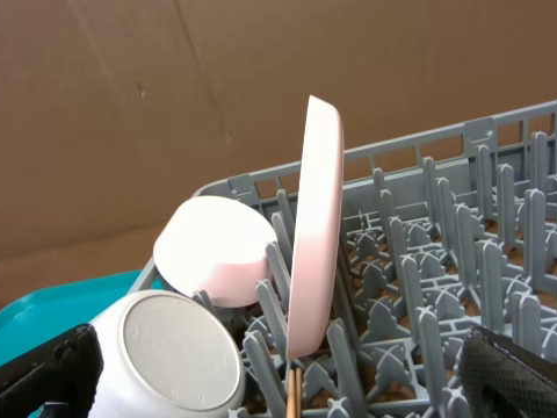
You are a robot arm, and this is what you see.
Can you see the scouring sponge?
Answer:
no
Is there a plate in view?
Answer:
yes
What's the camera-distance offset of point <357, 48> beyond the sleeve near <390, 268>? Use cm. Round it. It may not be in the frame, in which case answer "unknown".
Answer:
unknown
